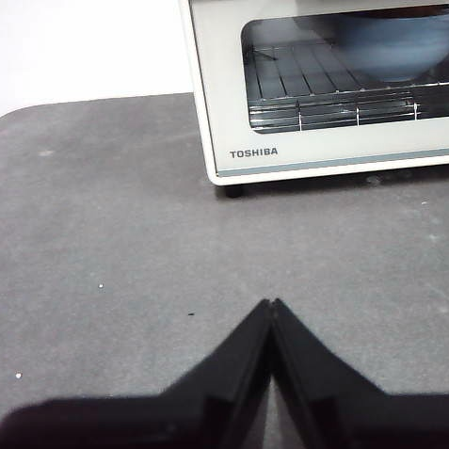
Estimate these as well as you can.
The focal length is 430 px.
1. Estimate the sideways and vertical offset of the glossy mid-blue round bowl @ (397, 42) from the gripper's line of sight. Answer in centimeters.
Approximately 9.7 centimeters right and 8.8 centimeters up.
2. Measured only along the gripper's pointing direction, how far away from the fingertips is the glossy mid-blue round bowl @ (397, 42), in centimeters?
Looks like 25.7 centimeters.
